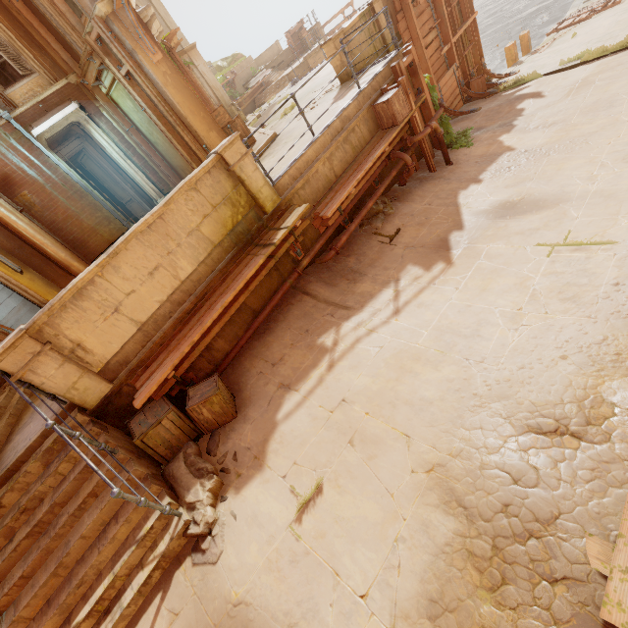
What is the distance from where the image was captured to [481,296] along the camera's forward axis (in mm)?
5285

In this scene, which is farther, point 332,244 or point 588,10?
point 588,10

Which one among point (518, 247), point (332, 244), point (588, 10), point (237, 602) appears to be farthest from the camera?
point (588, 10)

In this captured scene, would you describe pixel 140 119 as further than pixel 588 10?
No

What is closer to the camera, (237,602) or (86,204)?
(237,602)

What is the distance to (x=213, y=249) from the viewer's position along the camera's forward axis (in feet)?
19.8

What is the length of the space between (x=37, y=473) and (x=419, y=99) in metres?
11.1

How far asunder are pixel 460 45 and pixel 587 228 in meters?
12.3

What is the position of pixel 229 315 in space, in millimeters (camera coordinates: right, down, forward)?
(-1613, 28, 5969)

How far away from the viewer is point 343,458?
411 cm

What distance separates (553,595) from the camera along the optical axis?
8.08 feet

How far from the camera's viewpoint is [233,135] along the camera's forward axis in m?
5.85

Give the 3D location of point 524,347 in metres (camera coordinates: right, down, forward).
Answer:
(2.83, 0.45, 4.21)

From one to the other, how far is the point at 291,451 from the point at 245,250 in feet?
12.9

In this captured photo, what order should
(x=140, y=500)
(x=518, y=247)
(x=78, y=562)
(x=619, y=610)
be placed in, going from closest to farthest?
1. (x=619, y=610)
2. (x=140, y=500)
3. (x=78, y=562)
4. (x=518, y=247)

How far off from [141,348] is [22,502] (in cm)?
253

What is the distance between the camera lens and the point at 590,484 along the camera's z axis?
2.82m

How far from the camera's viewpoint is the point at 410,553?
3.13 metres

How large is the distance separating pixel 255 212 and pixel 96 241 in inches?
299

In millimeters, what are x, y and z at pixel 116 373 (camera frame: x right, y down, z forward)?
(-3328, 999, 5285)

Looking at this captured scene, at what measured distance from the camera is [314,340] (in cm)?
596

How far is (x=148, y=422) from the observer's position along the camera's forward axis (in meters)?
4.94

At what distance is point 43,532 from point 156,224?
473 cm
